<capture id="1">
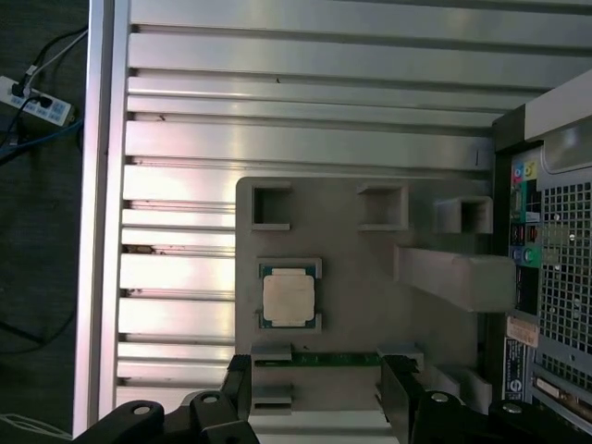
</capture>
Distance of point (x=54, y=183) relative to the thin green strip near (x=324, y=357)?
1.138 meters
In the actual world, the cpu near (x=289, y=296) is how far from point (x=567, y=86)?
0.247 meters
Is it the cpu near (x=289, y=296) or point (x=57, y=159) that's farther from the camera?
point (x=57, y=159)
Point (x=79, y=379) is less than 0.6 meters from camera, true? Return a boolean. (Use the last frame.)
true
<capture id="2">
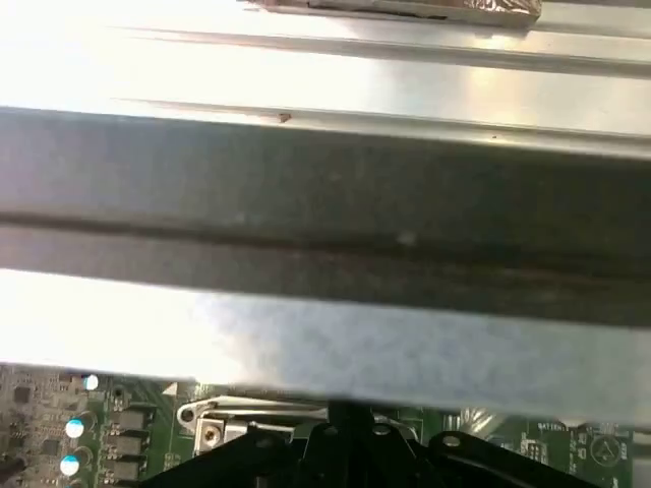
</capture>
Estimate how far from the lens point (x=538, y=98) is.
0.210 meters
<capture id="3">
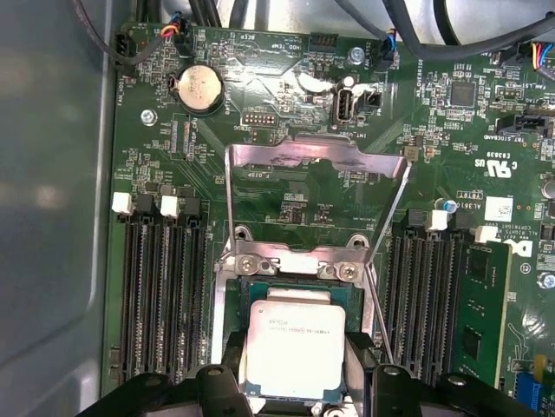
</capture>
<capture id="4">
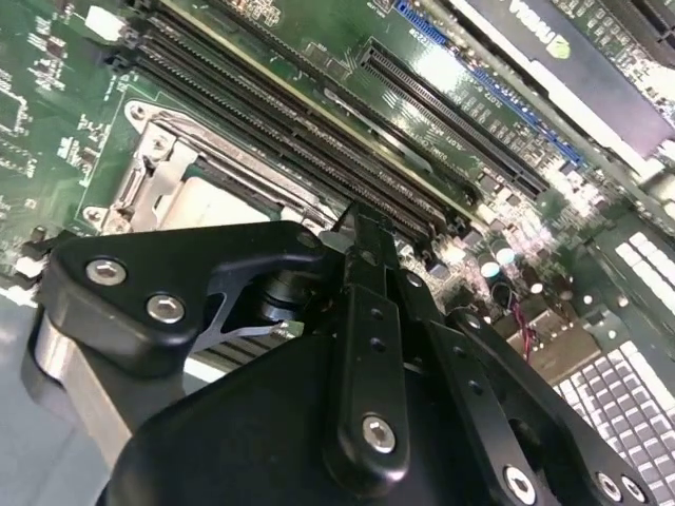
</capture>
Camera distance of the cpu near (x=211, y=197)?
0.174 meters
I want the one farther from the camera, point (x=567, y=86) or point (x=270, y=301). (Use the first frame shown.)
point (x=270, y=301)
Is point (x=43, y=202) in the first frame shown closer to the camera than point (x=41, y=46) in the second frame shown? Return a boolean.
false
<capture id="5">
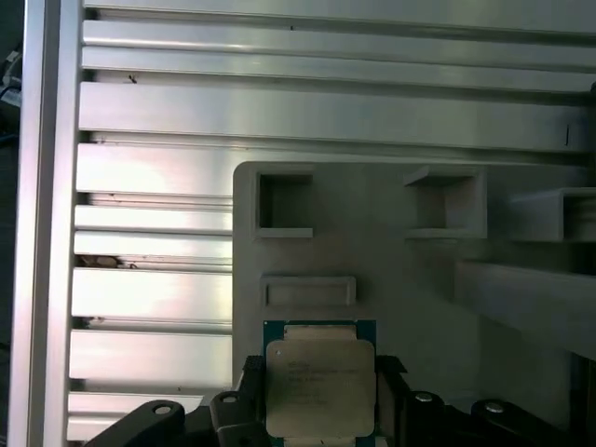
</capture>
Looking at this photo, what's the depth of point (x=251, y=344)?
0.229 meters
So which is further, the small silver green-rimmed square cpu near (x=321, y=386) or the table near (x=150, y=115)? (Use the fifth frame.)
the table
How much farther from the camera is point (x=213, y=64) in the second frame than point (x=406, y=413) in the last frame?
0.103 meters
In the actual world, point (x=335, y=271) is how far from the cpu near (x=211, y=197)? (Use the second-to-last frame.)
0.079 meters
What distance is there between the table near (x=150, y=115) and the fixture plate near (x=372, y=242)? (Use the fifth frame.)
0.164 meters
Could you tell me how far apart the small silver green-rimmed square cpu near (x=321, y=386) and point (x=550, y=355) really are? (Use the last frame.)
0.181 meters
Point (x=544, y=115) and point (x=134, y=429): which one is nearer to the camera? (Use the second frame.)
point (x=134, y=429)
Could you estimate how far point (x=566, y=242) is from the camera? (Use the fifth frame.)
0.237 meters
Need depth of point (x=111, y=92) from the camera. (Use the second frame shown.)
0.216 meters
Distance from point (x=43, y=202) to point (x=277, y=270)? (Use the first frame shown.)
1.117 meters
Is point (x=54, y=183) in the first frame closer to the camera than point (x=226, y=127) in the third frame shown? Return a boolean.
false
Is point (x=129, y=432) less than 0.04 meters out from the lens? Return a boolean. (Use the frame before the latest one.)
false
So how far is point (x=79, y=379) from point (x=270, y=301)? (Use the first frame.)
0.187 meters
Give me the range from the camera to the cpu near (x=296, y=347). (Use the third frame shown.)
0.155 meters
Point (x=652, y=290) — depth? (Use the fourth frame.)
0.157 meters
